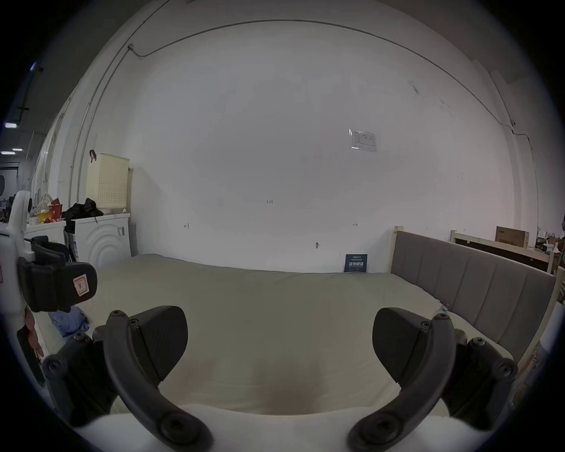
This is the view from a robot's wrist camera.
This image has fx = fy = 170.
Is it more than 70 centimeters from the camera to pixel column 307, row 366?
no
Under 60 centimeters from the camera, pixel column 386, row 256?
no
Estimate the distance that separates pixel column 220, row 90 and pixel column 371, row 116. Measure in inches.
about 49.0 inches
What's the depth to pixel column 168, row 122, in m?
about 1.058 meters
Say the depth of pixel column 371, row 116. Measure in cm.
about 101.6 centimeters
